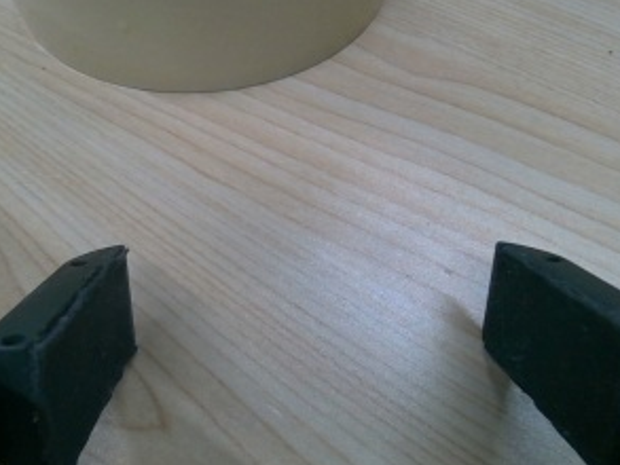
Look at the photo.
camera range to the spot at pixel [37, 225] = 109 mm
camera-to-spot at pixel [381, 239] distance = 115 mm
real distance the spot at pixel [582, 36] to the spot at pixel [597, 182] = 60 mm
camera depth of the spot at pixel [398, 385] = 98 mm
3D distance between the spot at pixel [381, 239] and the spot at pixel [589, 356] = 54 mm
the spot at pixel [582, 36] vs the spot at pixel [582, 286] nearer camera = the spot at pixel [582, 286]
